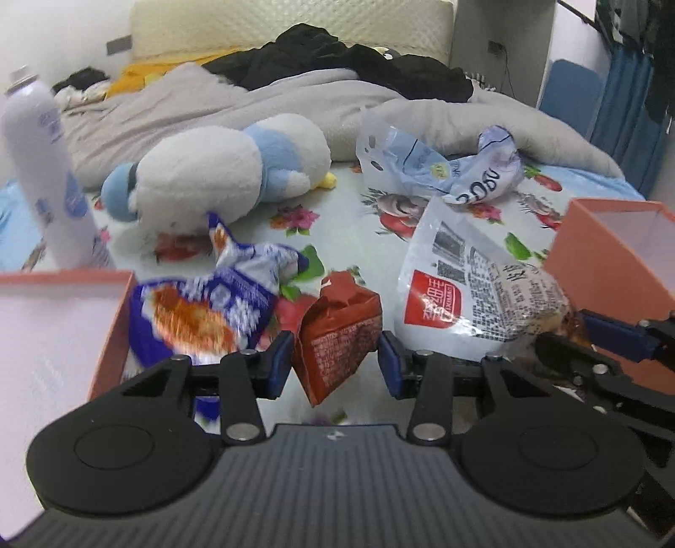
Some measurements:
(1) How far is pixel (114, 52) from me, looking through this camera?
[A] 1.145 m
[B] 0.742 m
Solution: A
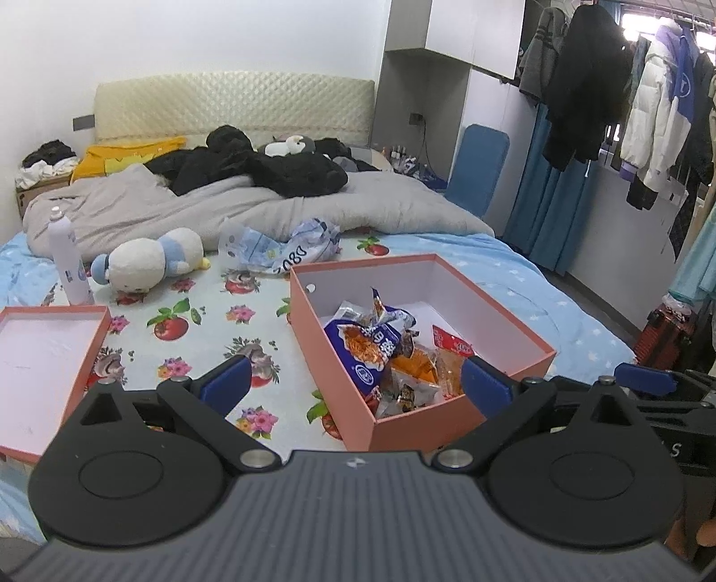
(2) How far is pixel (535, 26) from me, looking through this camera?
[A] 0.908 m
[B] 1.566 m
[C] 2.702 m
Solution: B
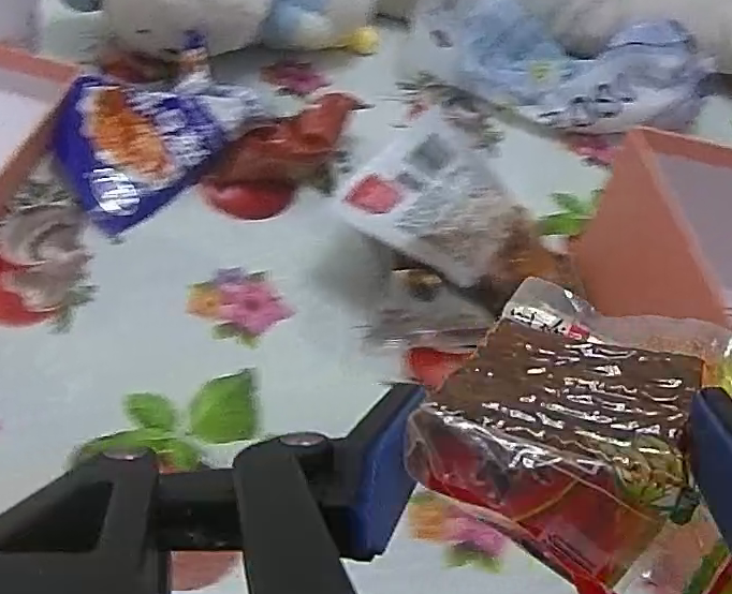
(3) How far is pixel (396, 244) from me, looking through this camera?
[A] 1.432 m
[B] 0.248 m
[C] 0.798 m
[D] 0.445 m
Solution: D
